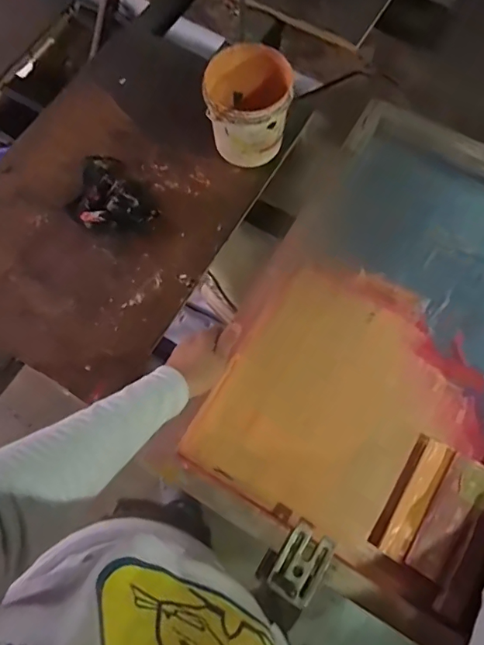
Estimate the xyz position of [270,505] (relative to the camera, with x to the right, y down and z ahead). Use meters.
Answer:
(0.036, 0.235, 0.578)

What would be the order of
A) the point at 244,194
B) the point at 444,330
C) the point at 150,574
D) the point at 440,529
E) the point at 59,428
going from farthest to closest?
1. the point at 244,194
2. the point at 444,330
3. the point at 440,529
4. the point at 59,428
5. the point at 150,574

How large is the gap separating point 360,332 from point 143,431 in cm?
33.1

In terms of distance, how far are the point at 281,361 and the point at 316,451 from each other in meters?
0.130

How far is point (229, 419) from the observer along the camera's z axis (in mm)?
609

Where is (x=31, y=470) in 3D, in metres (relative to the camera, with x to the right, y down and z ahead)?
(-0.187, 0.132, 0.402)

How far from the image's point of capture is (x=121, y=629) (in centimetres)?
28.8

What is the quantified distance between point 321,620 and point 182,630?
4.129 ft

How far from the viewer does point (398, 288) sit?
2.194 feet

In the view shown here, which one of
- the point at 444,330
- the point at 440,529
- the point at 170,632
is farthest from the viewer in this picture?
the point at 444,330

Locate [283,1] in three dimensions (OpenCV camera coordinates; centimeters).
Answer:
(8.3, -64.2, 90.5)

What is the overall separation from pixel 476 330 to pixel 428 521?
274 millimetres

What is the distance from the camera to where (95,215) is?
681mm

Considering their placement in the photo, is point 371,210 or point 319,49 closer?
point 371,210

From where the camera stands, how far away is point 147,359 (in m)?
0.655

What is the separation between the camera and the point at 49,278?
0.690 meters

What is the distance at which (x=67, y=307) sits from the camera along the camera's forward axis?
0.663 m

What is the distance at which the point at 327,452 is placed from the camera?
0.586 m

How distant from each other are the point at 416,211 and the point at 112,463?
559mm

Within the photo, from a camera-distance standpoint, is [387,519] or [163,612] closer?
[163,612]

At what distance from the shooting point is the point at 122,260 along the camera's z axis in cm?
68.6

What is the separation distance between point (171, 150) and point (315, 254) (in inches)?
22.02

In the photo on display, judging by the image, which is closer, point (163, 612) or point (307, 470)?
point (163, 612)
